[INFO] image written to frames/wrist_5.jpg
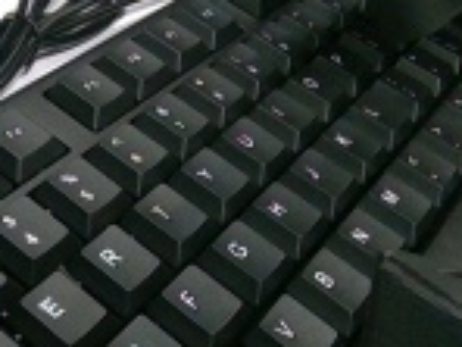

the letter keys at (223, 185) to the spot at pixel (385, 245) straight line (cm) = 4
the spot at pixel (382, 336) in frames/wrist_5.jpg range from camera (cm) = 10
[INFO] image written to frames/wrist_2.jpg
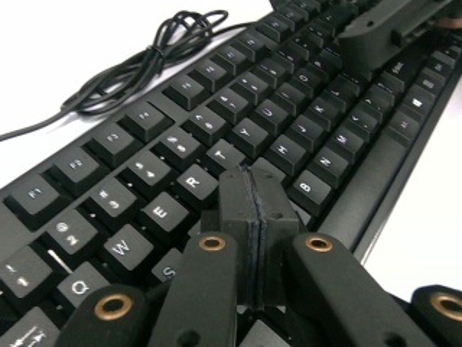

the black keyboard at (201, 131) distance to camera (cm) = 15
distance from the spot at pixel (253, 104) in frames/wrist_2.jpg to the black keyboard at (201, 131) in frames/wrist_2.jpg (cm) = 4
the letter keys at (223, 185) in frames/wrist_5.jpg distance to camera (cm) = 17
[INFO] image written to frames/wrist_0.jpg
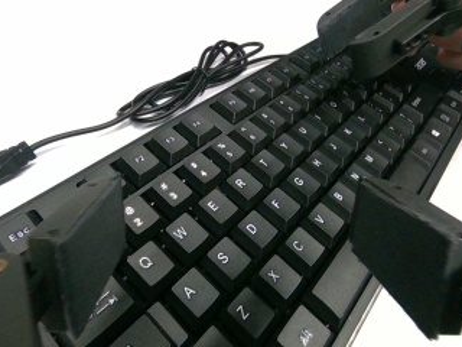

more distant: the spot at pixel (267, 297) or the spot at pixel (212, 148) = spot at pixel (212, 148)
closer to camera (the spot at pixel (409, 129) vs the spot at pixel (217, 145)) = spot at pixel (217, 145)
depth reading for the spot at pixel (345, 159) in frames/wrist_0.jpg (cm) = 18
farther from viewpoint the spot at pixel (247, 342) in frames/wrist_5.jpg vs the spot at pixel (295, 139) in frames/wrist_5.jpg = spot at pixel (295, 139) in frames/wrist_5.jpg
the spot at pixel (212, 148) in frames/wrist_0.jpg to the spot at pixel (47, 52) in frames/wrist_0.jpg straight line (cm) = 15
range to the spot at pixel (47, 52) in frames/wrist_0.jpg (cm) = 21
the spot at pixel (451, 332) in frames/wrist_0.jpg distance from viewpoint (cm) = 7
